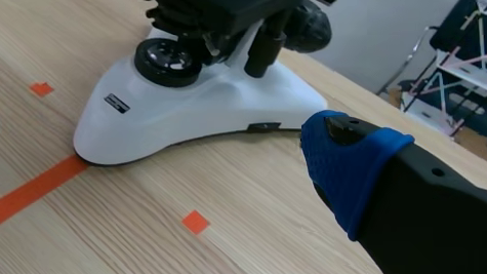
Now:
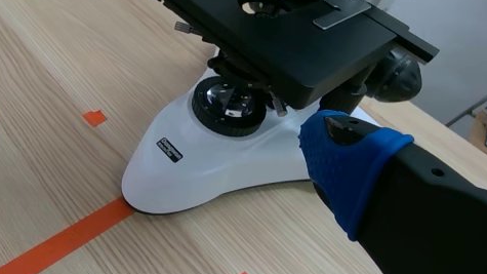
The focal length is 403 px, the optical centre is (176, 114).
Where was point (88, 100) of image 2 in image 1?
[34, 74]
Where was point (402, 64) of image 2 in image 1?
[314, 16]
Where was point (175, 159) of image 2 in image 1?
[123, 111]
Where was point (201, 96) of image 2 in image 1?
[142, 54]
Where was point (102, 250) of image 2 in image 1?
[60, 202]
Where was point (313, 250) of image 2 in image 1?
[254, 189]
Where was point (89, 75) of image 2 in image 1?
[33, 52]
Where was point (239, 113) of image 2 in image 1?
[178, 65]
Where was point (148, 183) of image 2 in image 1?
[99, 135]
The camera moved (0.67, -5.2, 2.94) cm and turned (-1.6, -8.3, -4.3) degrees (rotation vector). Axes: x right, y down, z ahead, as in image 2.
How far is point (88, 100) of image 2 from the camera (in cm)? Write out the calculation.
In image 1: (34, 74)
Lens distortion: small
Without the rotation = (34, 74) rotated by (1.6, 8.3, 4.3) degrees = (100, 56)
Parallax in y = 56 − 100 = -44 px
Pixels from centre = 56 − 114 = -58 px
Depth = (focal length × move down − pixels from centre × move ahead) / parallax = (403 × (-5.2) − (-58) × 2.94) / (-44) = (-2095.6 − (-170.52)) / (-44) = -1925.08 / (-44) = 43.8 cm
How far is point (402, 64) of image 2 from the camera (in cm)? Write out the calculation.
In image 1: (314, 16)
Lens distortion: small
Without the rotation = (314, 16) rotated by (1.6, 8.3, 4.3) degrees = (393, 11)
Parallax in y = 11 − 64 = -53 px
Pixels from centre = 11 − 114 = -103 px
Depth = (focal length × move down − pixels from centre × move ahead) / parallax = (403 × (-5.2) − (-103) × 2.94) / (-53) = (-2095.6 − (-302.82)) / (-53) = -1792.78 / (-53) = 33.8 cm
